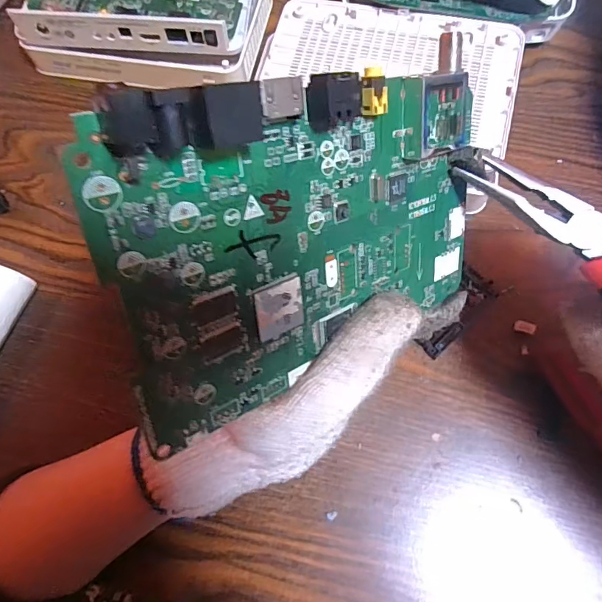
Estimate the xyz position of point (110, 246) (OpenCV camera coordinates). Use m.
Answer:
(-0.049, -0.014, 0.115)

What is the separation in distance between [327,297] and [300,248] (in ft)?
0.085

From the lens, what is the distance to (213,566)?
25.1 centimetres

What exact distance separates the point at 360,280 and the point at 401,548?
6.32 inches

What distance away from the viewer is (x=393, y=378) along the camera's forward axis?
10.94 inches

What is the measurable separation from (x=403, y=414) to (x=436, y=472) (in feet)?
0.116

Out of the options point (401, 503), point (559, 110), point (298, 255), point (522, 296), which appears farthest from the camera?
point (559, 110)

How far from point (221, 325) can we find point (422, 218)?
0.333 ft

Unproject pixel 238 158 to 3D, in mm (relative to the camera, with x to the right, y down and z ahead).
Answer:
(-18, -42, 130)

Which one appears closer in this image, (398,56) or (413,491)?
(413,491)

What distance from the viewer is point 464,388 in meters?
0.275

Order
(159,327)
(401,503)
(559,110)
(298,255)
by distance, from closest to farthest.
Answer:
(159,327)
(298,255)
(401,503)
(559,110)

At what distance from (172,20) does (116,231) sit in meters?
0.273

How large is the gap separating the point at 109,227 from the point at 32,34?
0.310 meters

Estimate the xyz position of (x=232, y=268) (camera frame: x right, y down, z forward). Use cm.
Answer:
(-2.1, -1.0, 14.1)

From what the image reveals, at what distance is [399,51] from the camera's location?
0.314 m

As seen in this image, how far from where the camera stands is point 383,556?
0.822ft

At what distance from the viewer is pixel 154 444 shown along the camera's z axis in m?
0.145

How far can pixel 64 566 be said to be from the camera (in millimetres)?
218

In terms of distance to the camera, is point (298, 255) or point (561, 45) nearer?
point (298, 255)

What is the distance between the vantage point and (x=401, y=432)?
0.883ft

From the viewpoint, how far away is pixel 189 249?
0.130 meters

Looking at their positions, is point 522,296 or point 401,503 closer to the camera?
point 401,503
